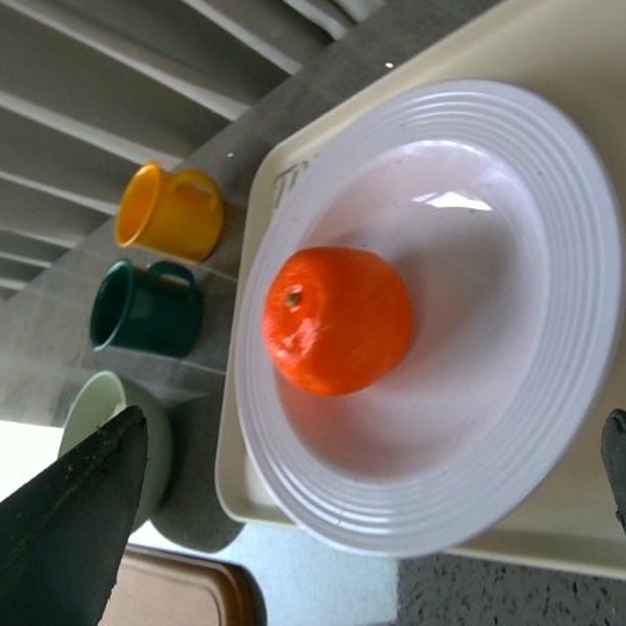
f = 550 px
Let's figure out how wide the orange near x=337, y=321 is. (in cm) 7.2 centimetres
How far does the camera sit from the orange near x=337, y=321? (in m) 0.242 metres
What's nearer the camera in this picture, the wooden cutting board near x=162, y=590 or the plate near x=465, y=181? the plate
